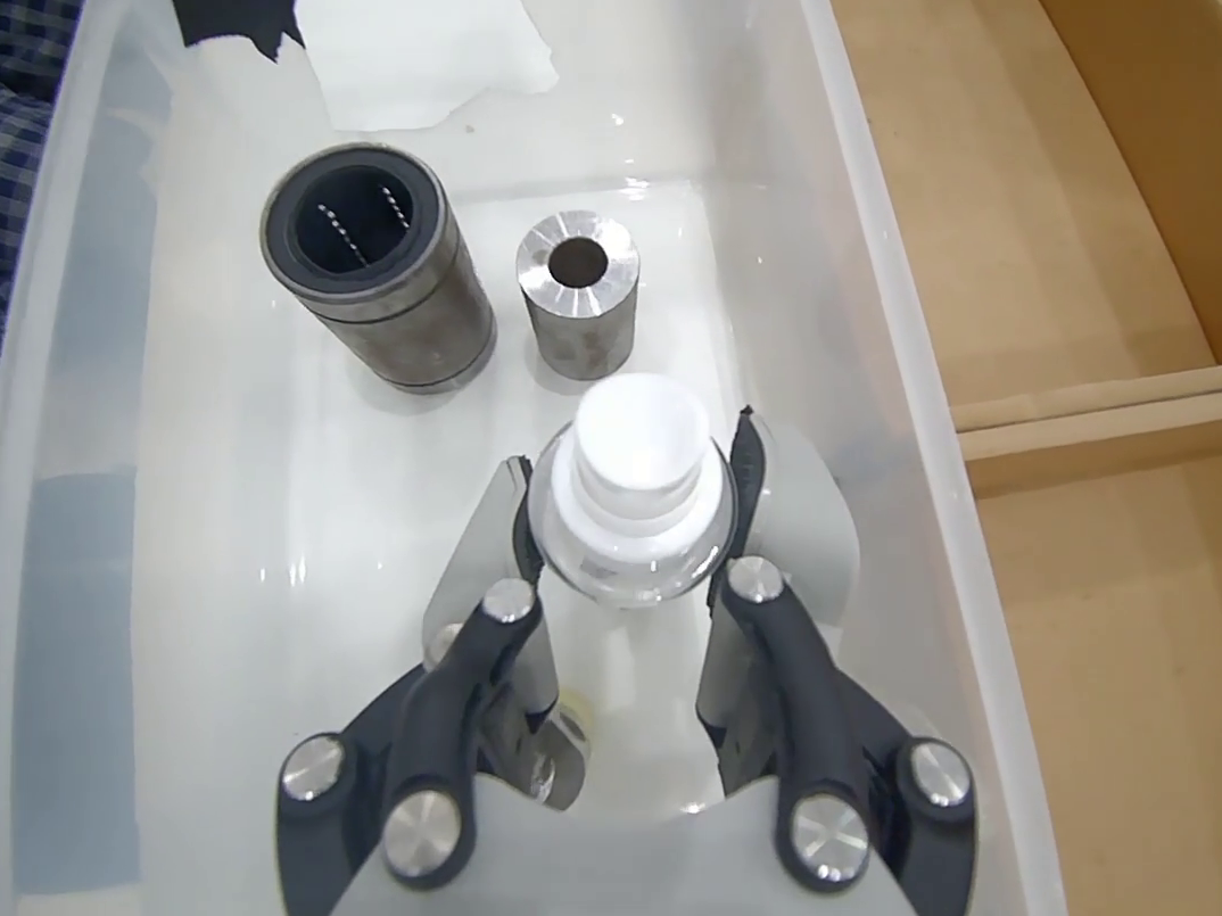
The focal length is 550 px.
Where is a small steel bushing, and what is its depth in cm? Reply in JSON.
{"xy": [576, 298], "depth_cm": 16.5}
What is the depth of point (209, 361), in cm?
18.5
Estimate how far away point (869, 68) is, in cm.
25.3
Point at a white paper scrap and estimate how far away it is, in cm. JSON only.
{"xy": [419, 40], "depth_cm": 16.4}
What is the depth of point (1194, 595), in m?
0.198
